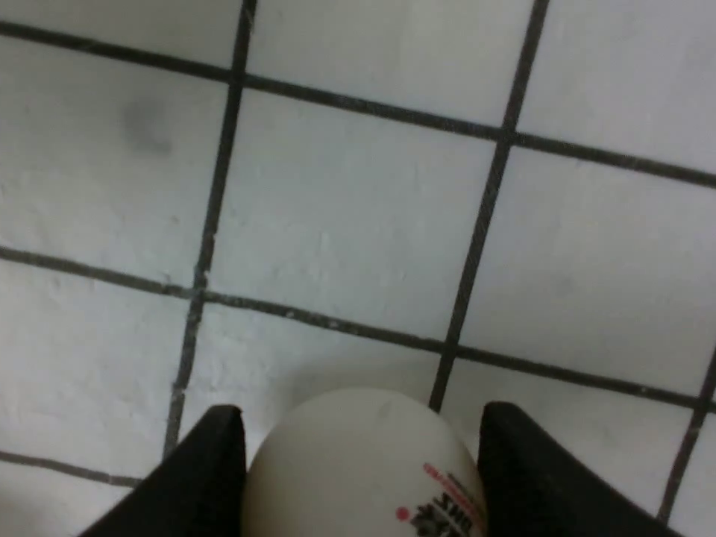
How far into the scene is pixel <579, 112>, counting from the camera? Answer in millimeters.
120 millimetres

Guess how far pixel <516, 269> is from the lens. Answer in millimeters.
125 millimetres

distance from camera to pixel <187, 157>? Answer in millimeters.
121 millimetres

